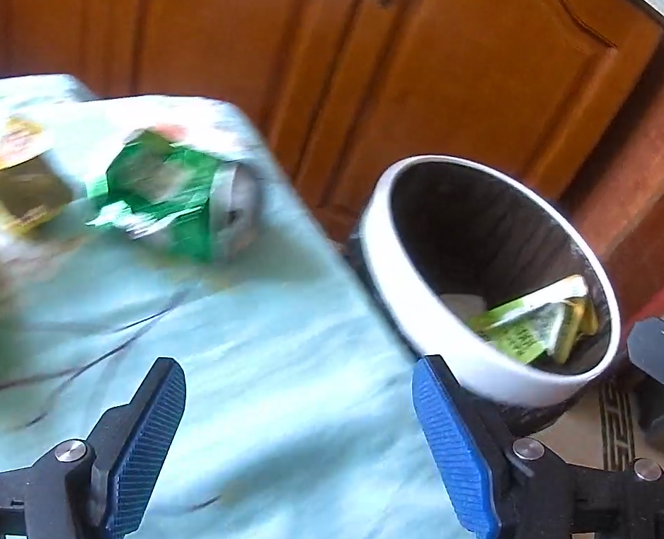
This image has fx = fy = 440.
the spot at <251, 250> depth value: 235 mm.
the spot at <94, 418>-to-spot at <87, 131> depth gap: 108 mm.
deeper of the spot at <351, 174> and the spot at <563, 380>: The spot at <351, 174>.
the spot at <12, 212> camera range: 176 mm.
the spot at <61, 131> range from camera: 251 mm.
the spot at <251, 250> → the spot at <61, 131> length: 164 mm.
